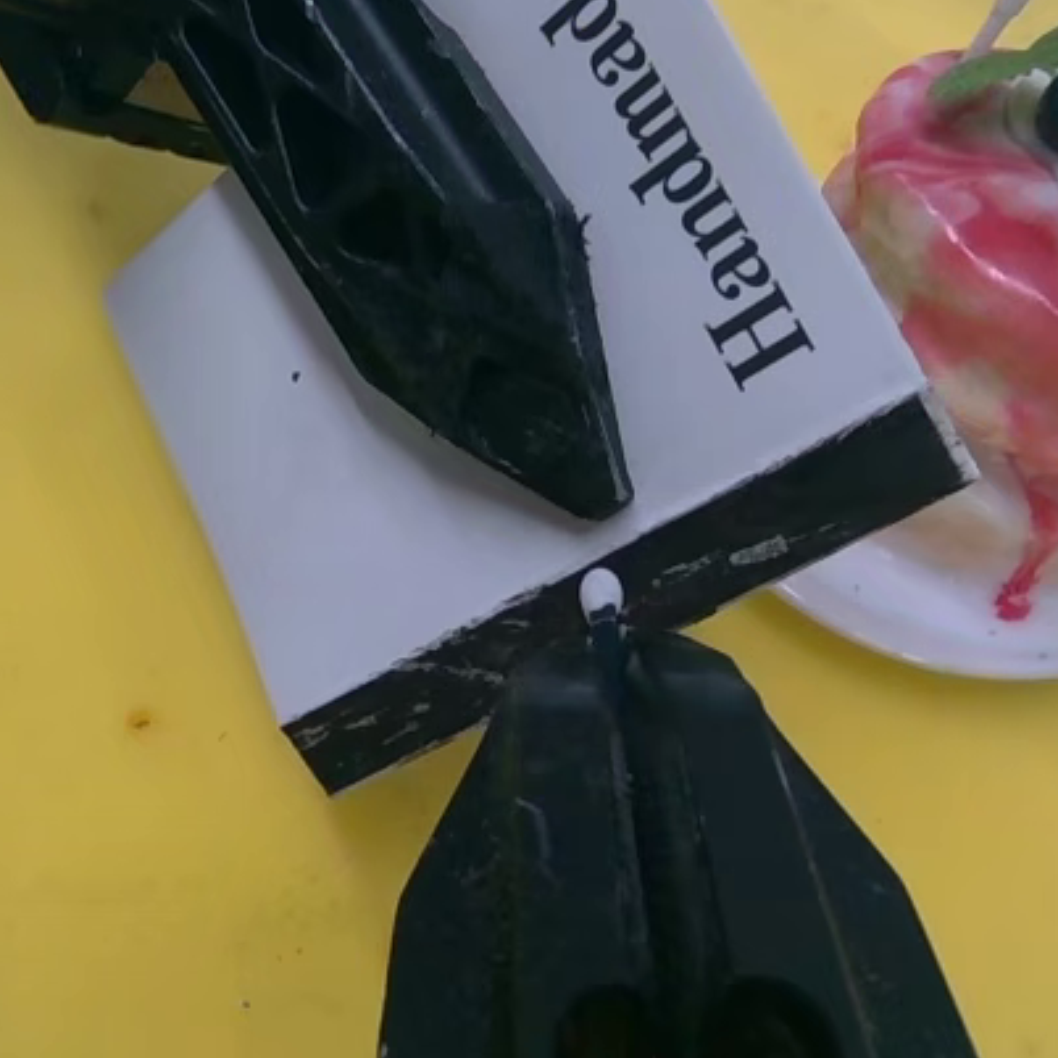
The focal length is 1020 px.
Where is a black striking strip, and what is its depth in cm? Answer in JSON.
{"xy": [888, 469], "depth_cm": 10.0}
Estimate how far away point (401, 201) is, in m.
0.104
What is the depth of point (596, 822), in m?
0.067
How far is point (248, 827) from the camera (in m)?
0.146
